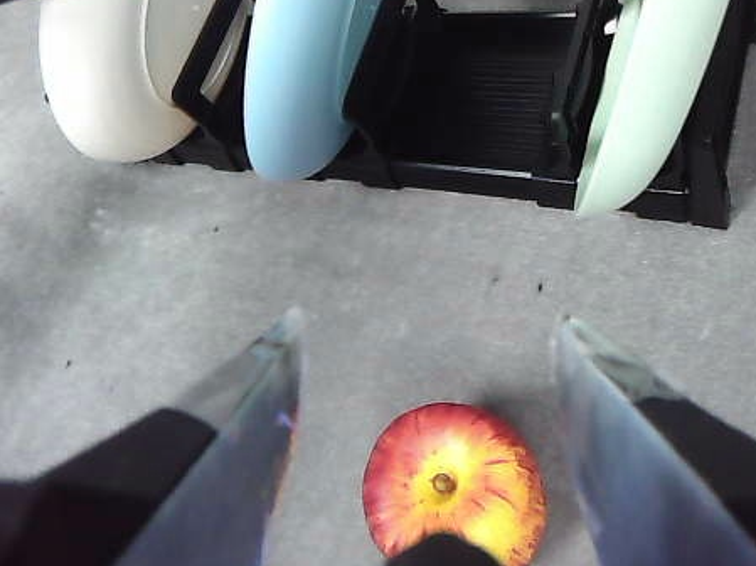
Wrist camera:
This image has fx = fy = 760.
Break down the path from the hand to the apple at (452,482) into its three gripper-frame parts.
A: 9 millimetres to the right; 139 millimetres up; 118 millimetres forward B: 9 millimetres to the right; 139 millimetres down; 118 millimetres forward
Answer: B: 9 millimetres to the right; 139 millimetres down; 118 millimetres forward
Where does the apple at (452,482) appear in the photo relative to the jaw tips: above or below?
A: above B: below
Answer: B: below
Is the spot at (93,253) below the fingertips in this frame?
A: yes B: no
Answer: B: no
